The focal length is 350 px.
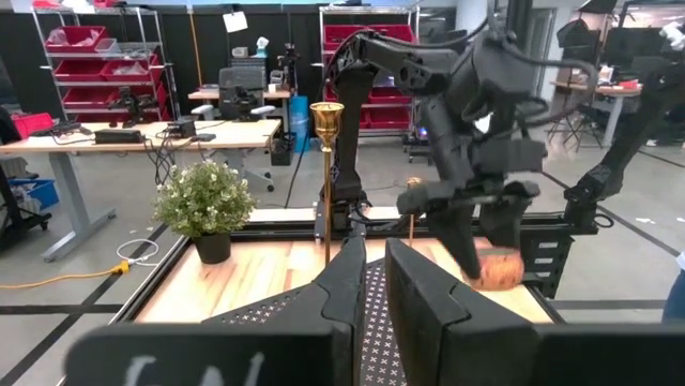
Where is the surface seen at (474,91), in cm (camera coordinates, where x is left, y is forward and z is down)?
(-12.9, 34.4, -10.4)

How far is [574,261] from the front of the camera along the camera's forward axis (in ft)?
7.752

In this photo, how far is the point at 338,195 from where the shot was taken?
0.772 meters

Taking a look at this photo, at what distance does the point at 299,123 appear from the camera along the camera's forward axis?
4043 mm

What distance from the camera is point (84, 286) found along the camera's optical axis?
2097 mm

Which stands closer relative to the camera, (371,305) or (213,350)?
(213,350)

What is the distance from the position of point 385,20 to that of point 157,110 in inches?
115.52

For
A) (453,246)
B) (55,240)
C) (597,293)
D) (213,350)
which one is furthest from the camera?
(55,240)

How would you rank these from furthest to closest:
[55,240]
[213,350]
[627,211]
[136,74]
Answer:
[136,74] → [627,211] → [55,240] → [213,350]

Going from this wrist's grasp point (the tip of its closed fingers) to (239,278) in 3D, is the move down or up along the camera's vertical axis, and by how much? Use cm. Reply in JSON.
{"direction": "down", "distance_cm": 14.6}

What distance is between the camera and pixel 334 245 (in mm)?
821

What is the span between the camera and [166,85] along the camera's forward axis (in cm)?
421.6

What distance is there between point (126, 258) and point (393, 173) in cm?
265.6

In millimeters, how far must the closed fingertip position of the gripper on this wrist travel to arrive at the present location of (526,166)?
292

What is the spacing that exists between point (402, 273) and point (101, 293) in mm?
2506

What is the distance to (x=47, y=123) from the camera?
8.163ft

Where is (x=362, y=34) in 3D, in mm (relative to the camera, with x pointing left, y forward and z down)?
(-28, 577, -270)

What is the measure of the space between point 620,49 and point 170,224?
533.4cm

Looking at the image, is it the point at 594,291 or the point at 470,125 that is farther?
the point at 594,291

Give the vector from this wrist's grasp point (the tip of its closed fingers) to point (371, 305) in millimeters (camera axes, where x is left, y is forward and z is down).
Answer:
(-23, 321, 115)

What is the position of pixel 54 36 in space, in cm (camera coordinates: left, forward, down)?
(331.6, 390.6, -181.6)

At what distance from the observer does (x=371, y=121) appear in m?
4.799

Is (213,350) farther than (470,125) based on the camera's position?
No

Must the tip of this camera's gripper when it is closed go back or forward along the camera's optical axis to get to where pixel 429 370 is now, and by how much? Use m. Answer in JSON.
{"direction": "back", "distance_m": 0.042}

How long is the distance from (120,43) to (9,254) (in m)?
2.747

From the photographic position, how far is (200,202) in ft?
2.198

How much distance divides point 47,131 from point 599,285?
3820 millimetres
